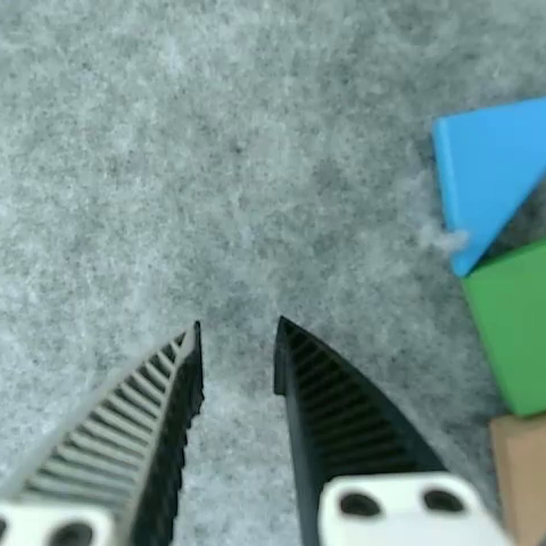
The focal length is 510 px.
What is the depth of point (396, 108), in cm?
11.7
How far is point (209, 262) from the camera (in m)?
0.13
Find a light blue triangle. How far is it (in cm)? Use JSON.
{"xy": [493, 171], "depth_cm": 10.7}
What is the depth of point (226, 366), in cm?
13.0
